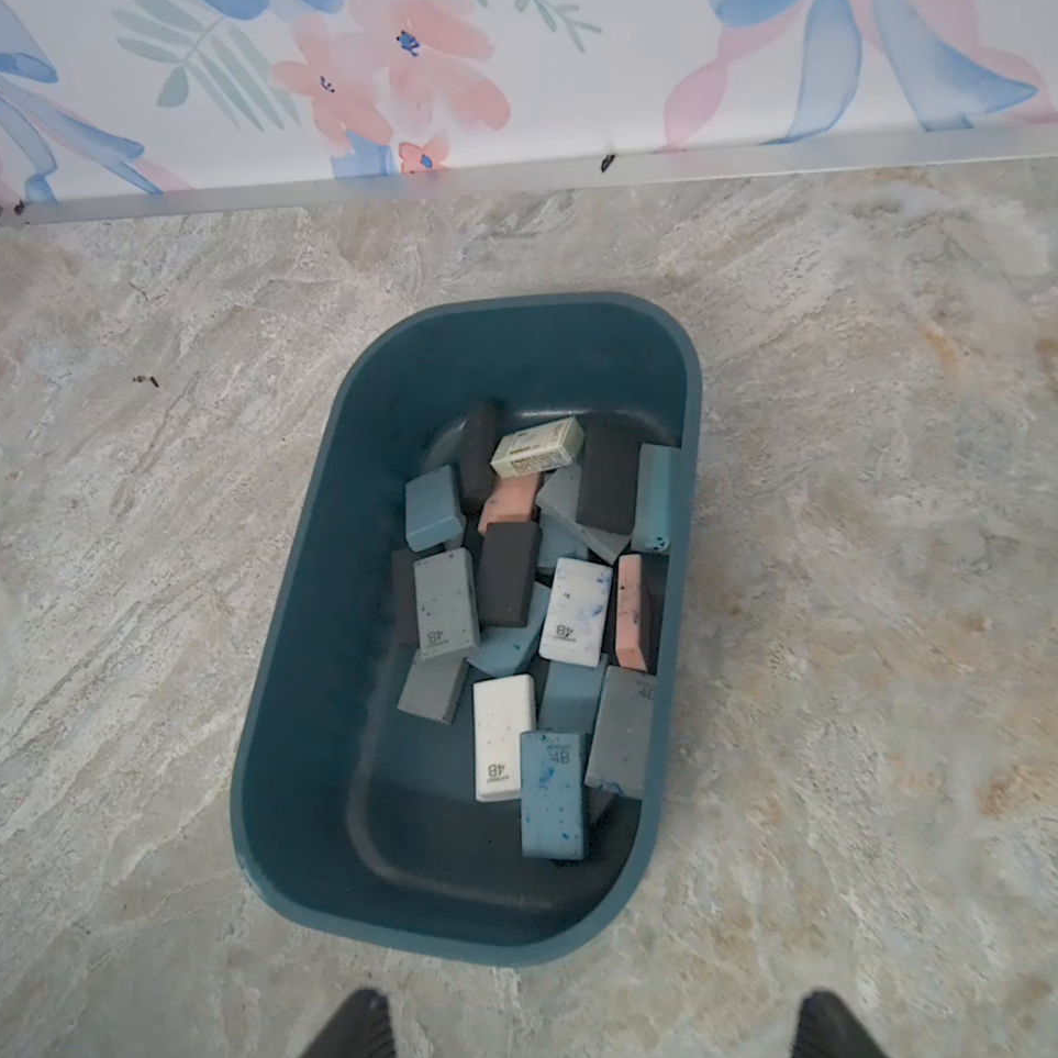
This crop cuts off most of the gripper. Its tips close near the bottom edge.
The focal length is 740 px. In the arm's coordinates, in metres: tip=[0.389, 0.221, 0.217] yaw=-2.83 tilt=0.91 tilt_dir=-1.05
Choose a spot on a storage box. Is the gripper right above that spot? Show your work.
Storage box: at (297, 754)
Going straight down, the gripper lands at: (739, 991)
Error right in the image ≈ -0.169 m
Error up in the image ≈ 0.081 m
Image right, in the arm's axes = (cos(yaw), sin(yaw)) = (cos(-2.83), sin(-2.83)) = (-0.952, -0.307)
Image up, in the arm's axes = (-sin(yaw), cos(yaw)) = (0.307, -0.952)
Move = error right × image right + error up × image up = -0.169 × (-0.952, -0.307) + 0.081 × (0.307, -0.952) = (0.186, -0.025) m
Target = tip + move = (0.389, 0.221) + (0.186, -0.025) = (0.575, 0.196) m
Length of the move = √(0.186² + (-0.025)²) = 0.188 m
Lined up (within 0.02 m)? 0.188 ≥ 0.02, so no
